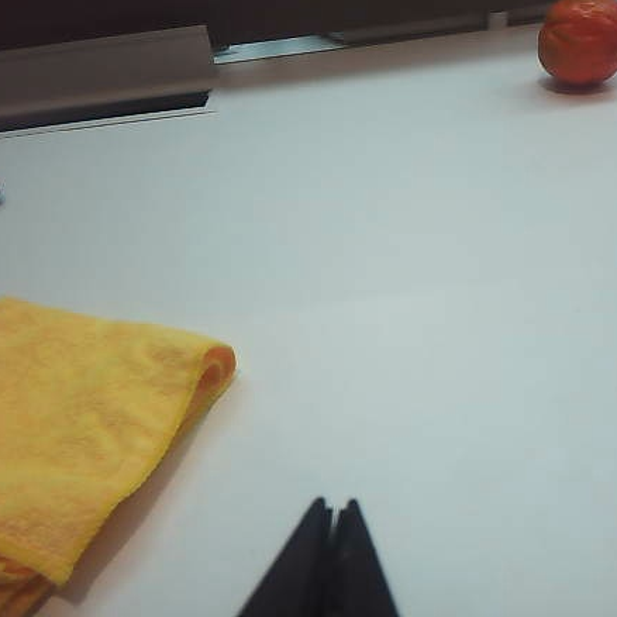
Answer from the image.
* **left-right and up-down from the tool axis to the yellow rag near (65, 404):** Left: 14.0 cm, down: 11.4 cm
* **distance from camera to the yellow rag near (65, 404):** 28.3 cm
